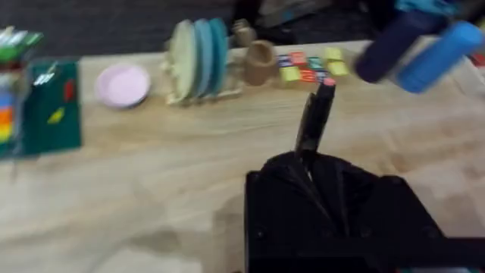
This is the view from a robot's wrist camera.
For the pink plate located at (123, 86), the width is 8.6cm.
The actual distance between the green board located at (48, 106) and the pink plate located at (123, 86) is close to 11.3cm.
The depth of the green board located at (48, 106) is 42.4cm.
